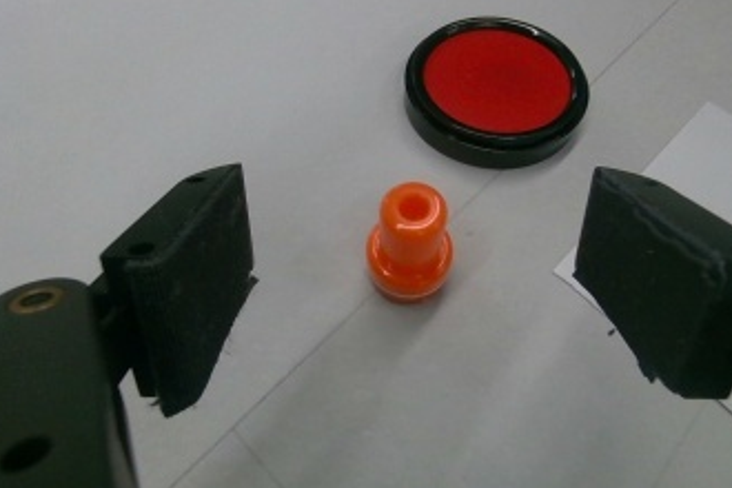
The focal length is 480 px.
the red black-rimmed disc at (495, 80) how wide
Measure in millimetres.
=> ~66 mm
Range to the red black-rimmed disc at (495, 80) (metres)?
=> ~0.179 m
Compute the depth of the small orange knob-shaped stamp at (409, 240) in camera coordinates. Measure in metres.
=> ~0.126 m
